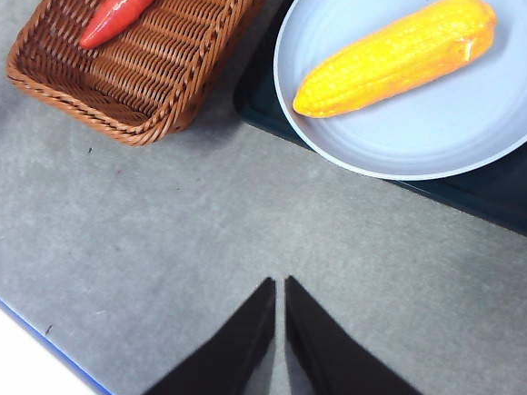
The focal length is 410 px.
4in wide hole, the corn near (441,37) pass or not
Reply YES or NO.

YES

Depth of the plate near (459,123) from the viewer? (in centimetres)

Approx. 27.9cm

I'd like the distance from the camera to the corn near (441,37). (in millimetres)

Approx. 253mm

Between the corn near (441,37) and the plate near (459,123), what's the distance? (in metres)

Approx. 0.059m

